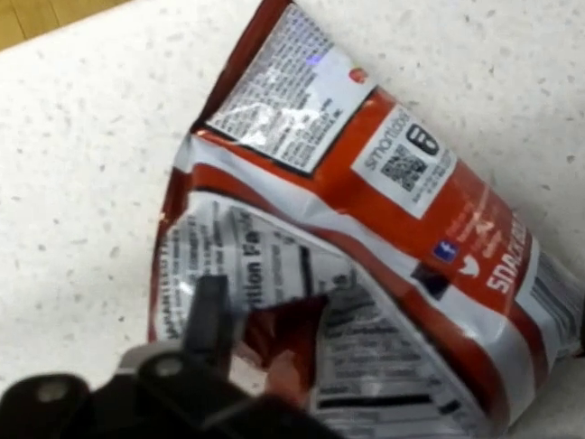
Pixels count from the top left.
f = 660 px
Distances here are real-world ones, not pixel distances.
A straight line from the point at 345,173 to the point at 499,414 would be 0.07 meters long.
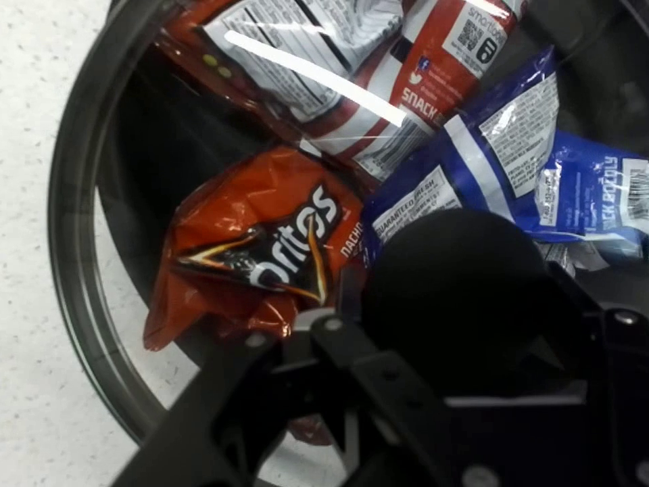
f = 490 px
A straight line from the point at 547,73 to the point at 348,26 would be 0.08 meters long.
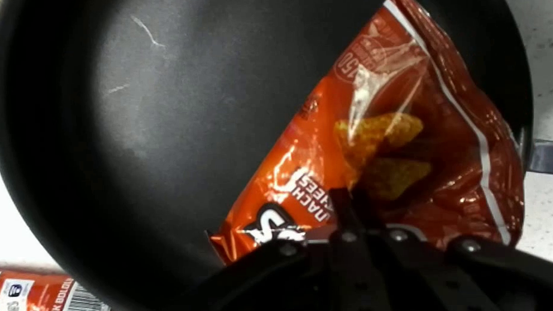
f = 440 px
A straight line from the point at 446,301 to the point at 198,12 would be 0.21 meters long.
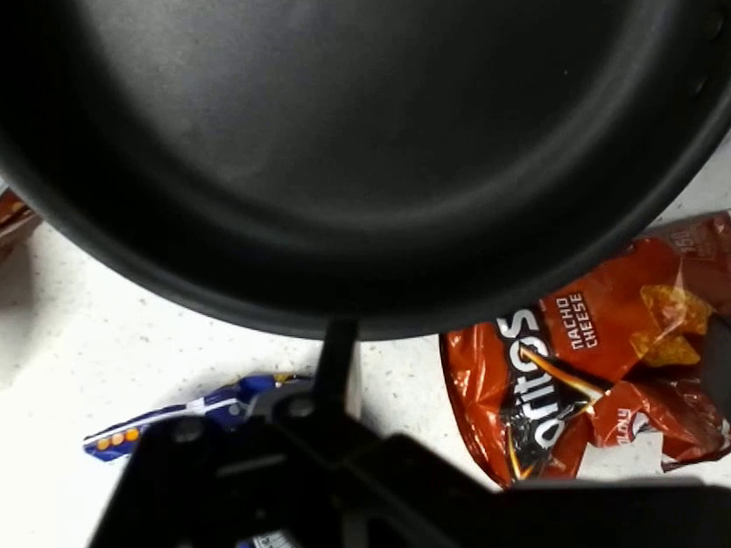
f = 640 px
A straight line from the point at 221,390 to the point at 469,195 would be 0.15 meters long.
